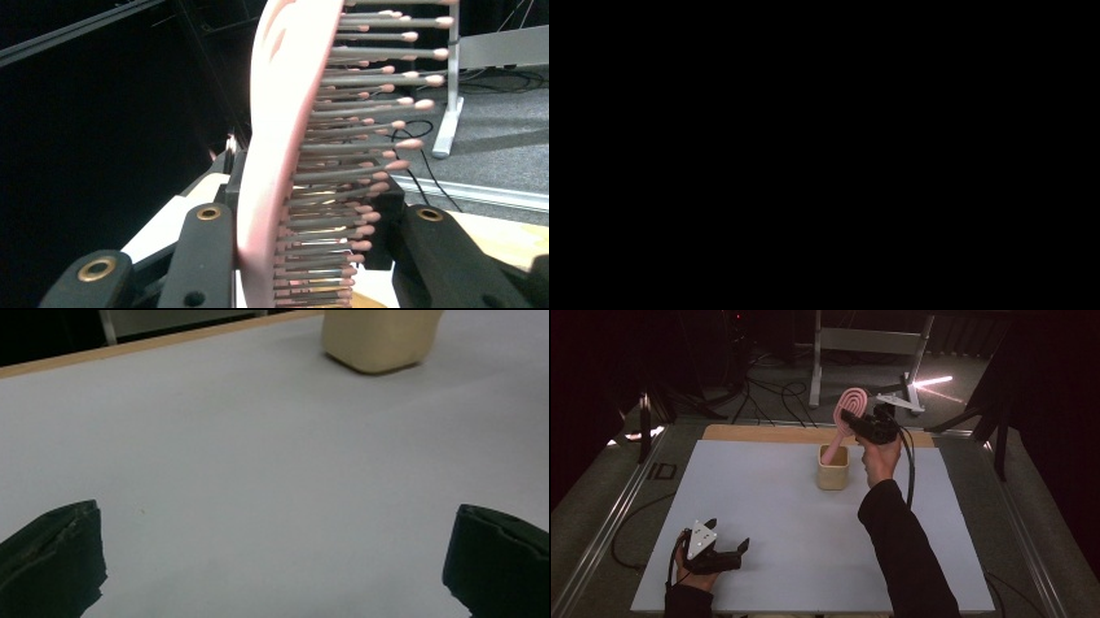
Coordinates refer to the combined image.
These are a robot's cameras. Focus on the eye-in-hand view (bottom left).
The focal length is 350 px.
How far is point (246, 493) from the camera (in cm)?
20.4
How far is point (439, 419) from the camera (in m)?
0.257
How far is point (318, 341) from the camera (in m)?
0.383
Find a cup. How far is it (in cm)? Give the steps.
Pixel: (381, 339)
Endpoints: (321, 342), (432, 342)
Apparent size = 432 − 321 = 111 px
Real size ≈ 9.7 cm
Depth = focal length × real size / apparent size = 350 × 9.7 / 111 = 30.6 cm
